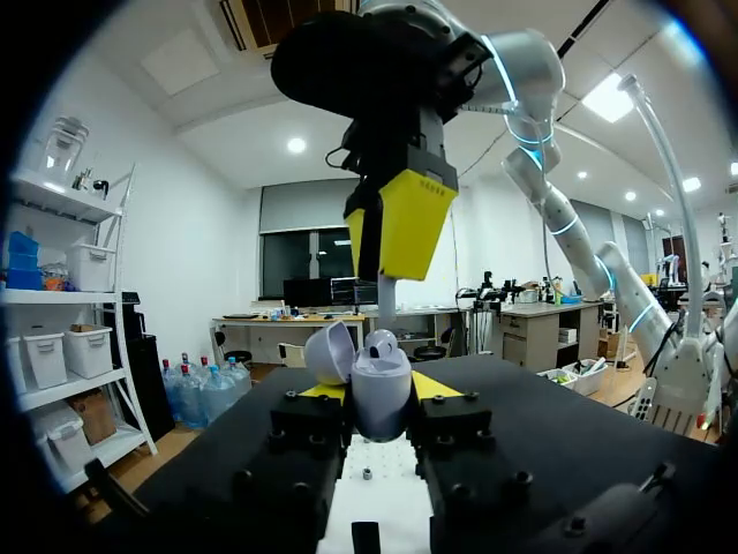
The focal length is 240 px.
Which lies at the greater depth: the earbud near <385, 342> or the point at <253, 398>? Ranking the earbud near <385, 342> and the point at <253, 398> by depth, the farther comes out as the point at <253, 398>.
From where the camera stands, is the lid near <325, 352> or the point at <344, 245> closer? From the camera's viewpoint, the closer of the lid near <325, 352> and the point at <344, 245> is the lid near <325, 352>.
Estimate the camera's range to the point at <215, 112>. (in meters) The point at <215, 112> lies at roughly 1.35 m from the camera.
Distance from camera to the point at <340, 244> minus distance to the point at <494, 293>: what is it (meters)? Along the optical axis, the point at <340, 244> is offset behind the point at <494, 293> by 1.13 m.
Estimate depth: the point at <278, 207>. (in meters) The point at <278, 207> appears at a camera distance of 2.95 m.
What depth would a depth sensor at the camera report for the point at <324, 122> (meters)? The depth at the point at <324, 122> is 1.79 m.
